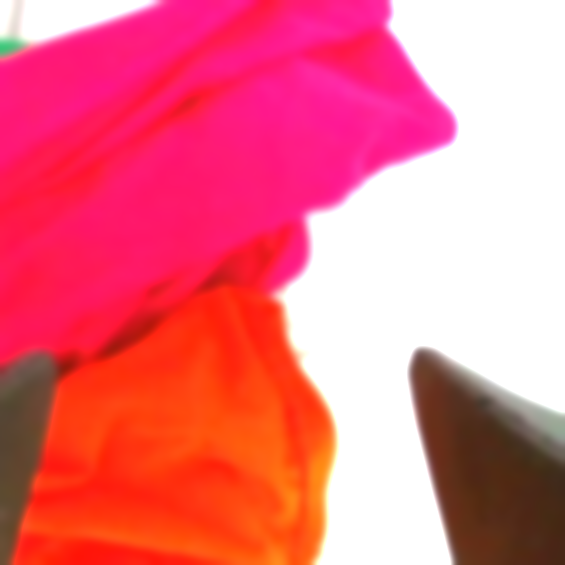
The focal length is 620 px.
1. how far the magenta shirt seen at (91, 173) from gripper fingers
About 5.0 in.
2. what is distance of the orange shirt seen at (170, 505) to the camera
I'd say 8.3 in.
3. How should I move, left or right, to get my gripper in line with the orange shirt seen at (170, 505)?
Left, judging by the image.
